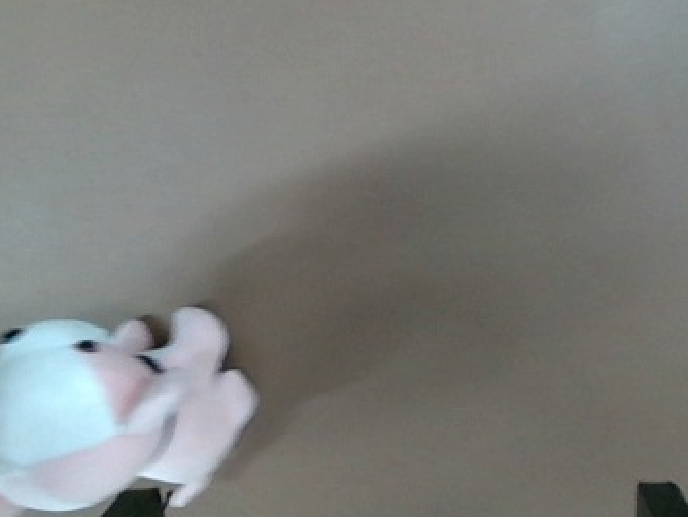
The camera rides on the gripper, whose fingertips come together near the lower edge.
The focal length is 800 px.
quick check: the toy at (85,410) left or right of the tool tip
left
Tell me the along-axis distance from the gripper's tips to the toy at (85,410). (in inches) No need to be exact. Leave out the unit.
11
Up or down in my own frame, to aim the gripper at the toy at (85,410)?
down
